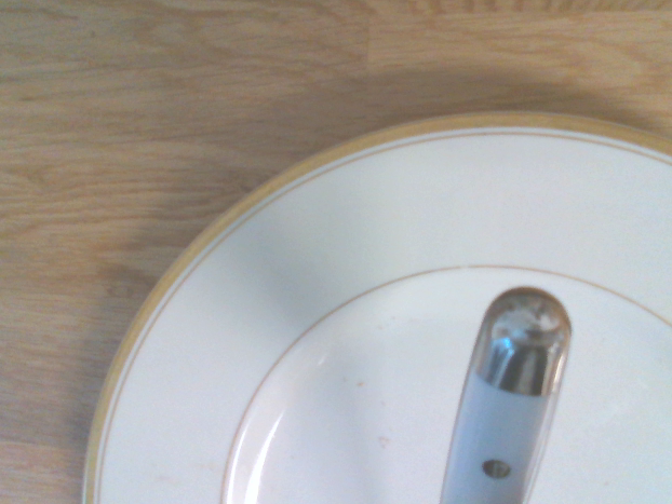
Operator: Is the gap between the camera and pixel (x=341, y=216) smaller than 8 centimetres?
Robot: no
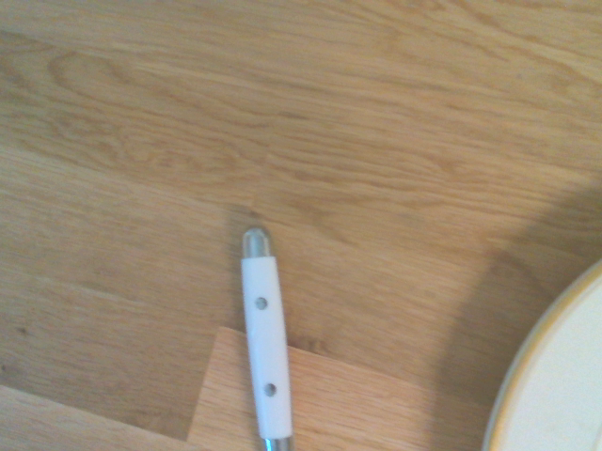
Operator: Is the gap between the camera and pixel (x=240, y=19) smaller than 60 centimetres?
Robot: yes
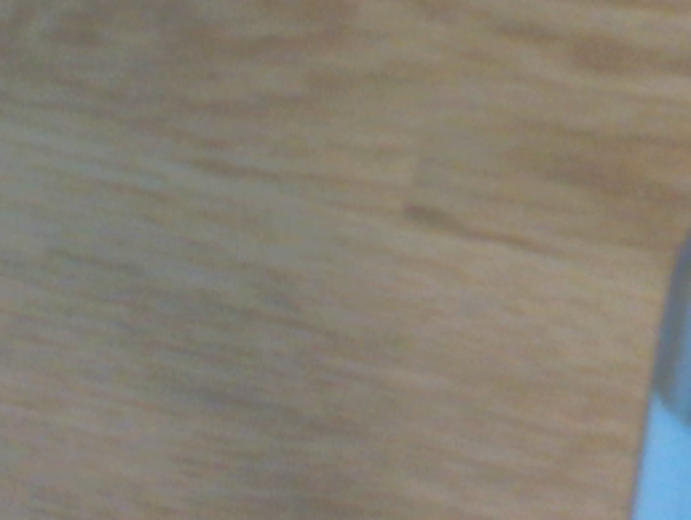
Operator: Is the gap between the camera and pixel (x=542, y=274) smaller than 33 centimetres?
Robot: yes
